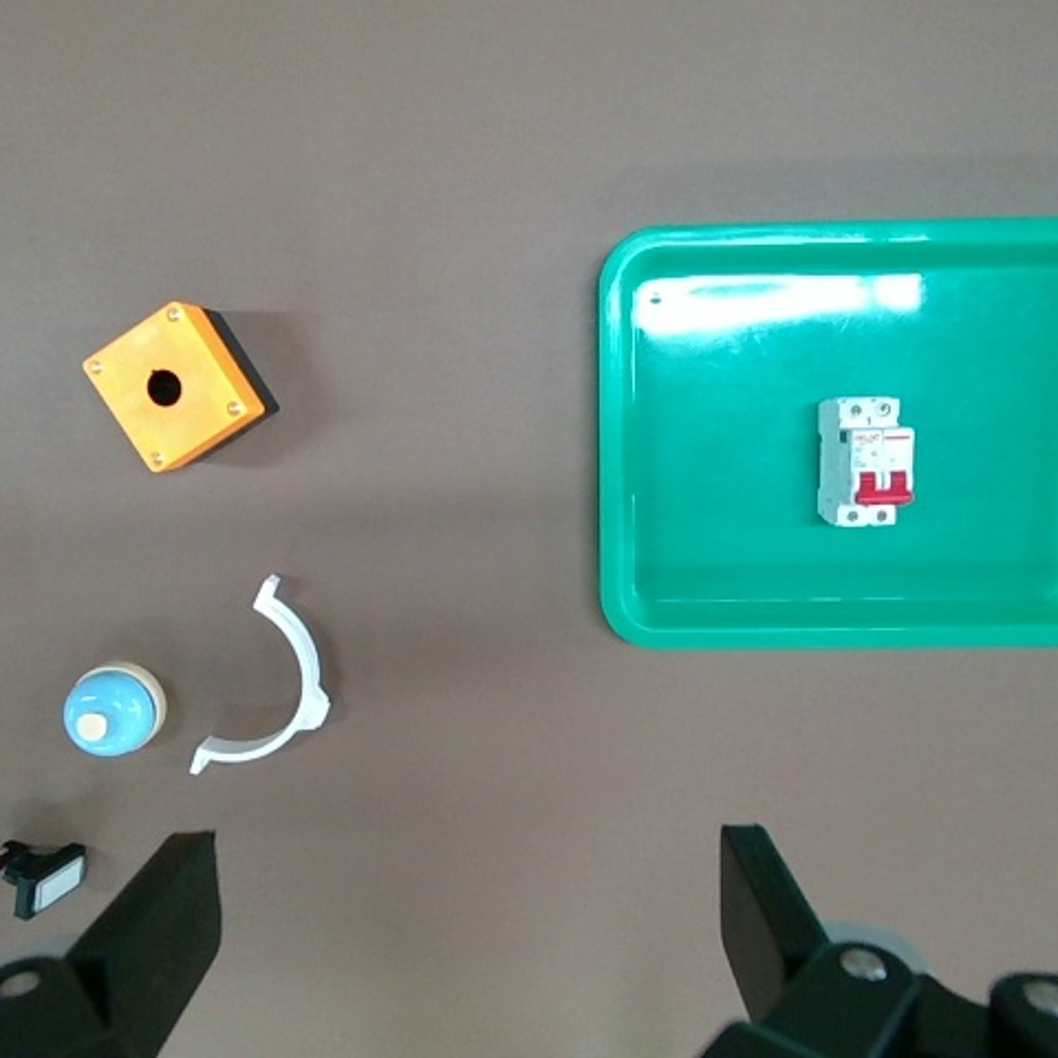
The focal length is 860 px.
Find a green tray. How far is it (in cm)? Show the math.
Position in the image: (1008, 329)
Opposite edges: (878, 221), (878, 646)
Apparent span = 646 - 221 = 425 px
Physical span ~ 26.4 cm
Distance = focal length * physical span / apparent span = 860 * 26.4 / 425 = 53.4 cm
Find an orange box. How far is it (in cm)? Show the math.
Position in the image: (179, 384)
Opposite edges: (140, 324), (219, 446)
Apparent span = sqrt((219 - 140)**2 + (446 - 324)**2) = 145 px
Physical span ~ 8.4 cm
Distance = focal length * physical span / apparent span = 860 * 8.4 / 145 = 49.8 cm
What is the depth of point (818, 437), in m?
0.556
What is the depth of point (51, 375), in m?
0.570
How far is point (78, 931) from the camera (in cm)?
64.2
